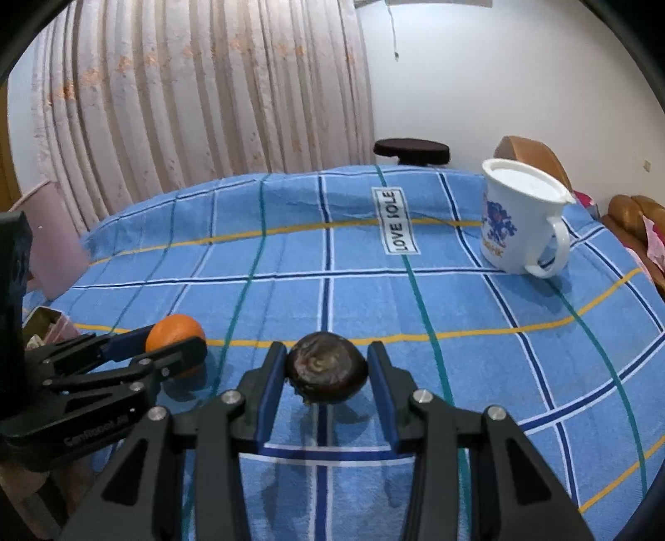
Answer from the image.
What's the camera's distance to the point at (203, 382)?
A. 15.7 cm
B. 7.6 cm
A

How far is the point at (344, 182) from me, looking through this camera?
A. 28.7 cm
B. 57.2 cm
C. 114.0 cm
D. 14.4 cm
A

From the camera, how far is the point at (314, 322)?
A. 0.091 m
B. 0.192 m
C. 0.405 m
B

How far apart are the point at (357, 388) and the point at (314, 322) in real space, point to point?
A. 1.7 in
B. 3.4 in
B

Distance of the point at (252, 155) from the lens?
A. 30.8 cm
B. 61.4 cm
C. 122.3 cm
C

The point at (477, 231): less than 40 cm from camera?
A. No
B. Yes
B

